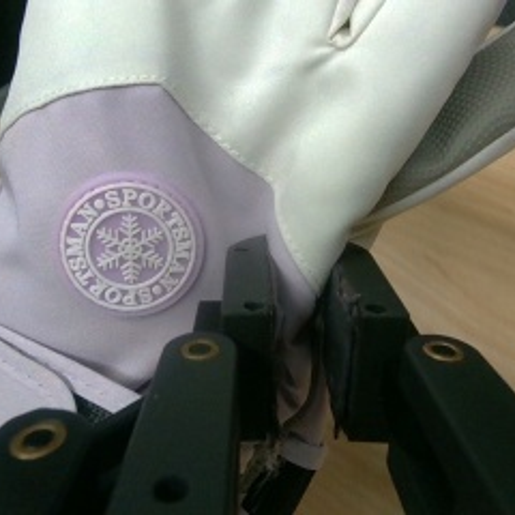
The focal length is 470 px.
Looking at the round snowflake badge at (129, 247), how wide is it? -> 2.6 cm.
